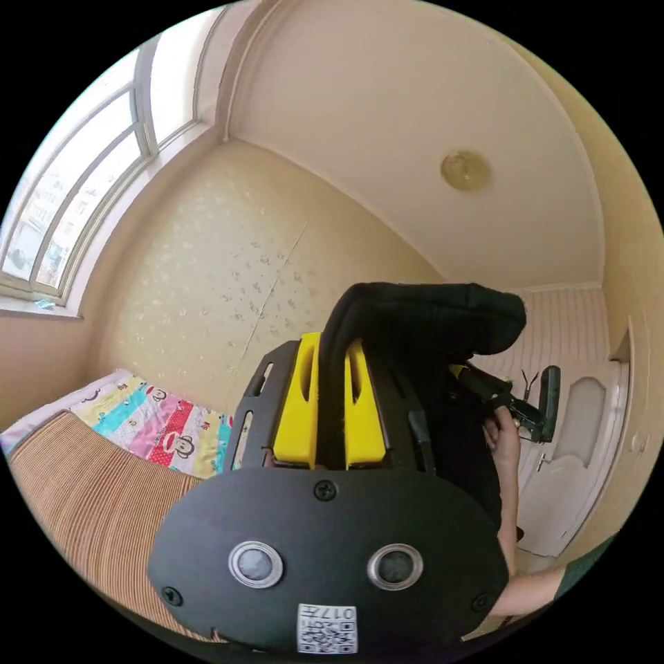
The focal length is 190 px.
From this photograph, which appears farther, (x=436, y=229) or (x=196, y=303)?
(x=436, y=229)

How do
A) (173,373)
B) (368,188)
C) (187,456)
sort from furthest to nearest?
(368,188)
(173,373)
(187,456)

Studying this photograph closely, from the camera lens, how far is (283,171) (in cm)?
146.7

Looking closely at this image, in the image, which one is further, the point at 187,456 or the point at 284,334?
the point at 284,334

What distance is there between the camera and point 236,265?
4.514ft

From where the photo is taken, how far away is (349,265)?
180.1cm

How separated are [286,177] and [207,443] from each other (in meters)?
2.28

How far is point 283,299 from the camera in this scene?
1557mm

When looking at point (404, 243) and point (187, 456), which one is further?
point (404, 243)

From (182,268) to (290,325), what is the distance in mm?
1011

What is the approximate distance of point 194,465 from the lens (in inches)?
26.72

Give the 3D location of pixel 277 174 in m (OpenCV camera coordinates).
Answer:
(-0.554, -1.586, 1.445)

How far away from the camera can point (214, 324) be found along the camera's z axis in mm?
1329

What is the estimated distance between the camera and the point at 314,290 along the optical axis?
166.4 centimetres

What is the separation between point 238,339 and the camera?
1416 millimetres

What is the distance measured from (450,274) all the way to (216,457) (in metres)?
3.15

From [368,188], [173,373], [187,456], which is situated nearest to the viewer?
[187,456]

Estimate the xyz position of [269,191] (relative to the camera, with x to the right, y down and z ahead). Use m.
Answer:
(-0.600, -1.342, 1.431)

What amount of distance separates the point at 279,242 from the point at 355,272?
0.77m

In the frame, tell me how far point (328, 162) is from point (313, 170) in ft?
0.66

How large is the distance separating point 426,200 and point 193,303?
2.28 m

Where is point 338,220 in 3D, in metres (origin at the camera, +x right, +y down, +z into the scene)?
(0.036, -1.176, 1.736)

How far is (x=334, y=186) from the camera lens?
67.19 inches
